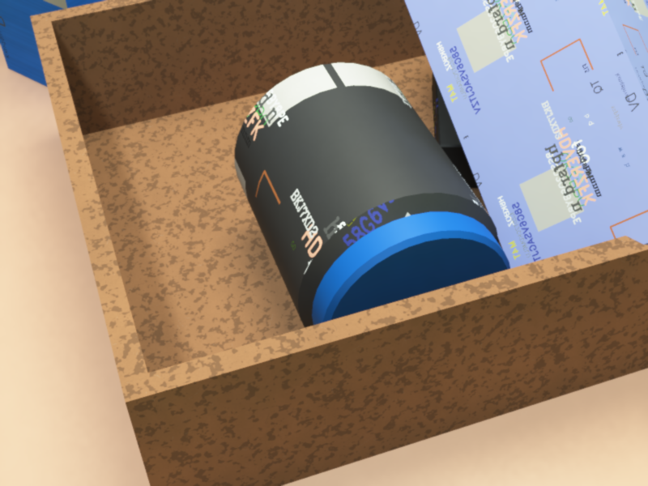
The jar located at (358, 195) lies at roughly 14.6 inches from the camera.
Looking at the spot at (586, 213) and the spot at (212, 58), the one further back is the spot at (212, 58).
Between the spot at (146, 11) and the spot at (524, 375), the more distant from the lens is the spot at (146, 11).
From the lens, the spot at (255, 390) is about 13.4 inches away.
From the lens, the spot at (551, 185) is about 15.1 inches away.
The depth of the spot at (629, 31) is 14.9 inches.
